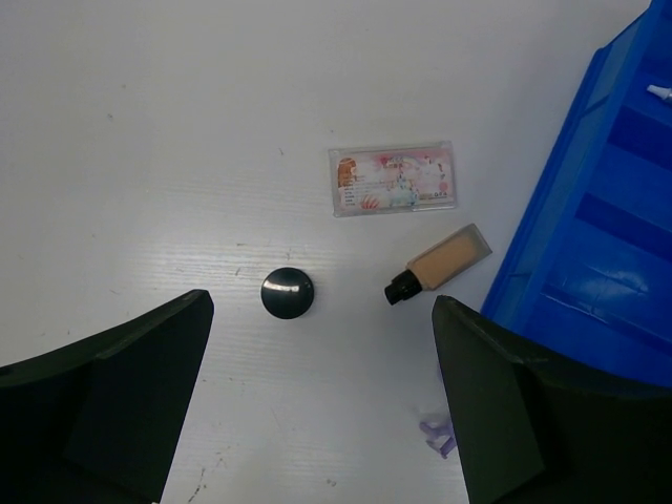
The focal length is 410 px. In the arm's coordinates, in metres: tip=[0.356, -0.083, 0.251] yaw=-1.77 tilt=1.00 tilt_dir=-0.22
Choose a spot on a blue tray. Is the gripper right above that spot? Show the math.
Blue tray: at (582, 286)
Where the gripper would land: (321, 302)
Gap right in the picture ≈ 0.245 m
Gap up in the picture ≈ 0.017 m
Picture right, in the arm's axes = (cos(yaw), sin(yaw)) = (cos(-1.77), sin(-1.77)) = (-0.198, -0.980)
Picture up, in the arm's axes = (-sin(yaw), cos(yaw)) = (0.980, -0.198)
Move = gap right · picture right + gap up · picture up = 0.245 · (-0.198, -0.980) + 0.017 · (0.980, -0.198) = (-0.032, -0.243) m
Target = tip + move = (0.356, -0.083) + (-0.032, -0.243) = (0.324, -0.326) m
Distance to move = √((-0.032)² + (-0.243)²) = 0.245 m
Lined up (within 0.02 m)? 0.245 ≥ 0.02, so no
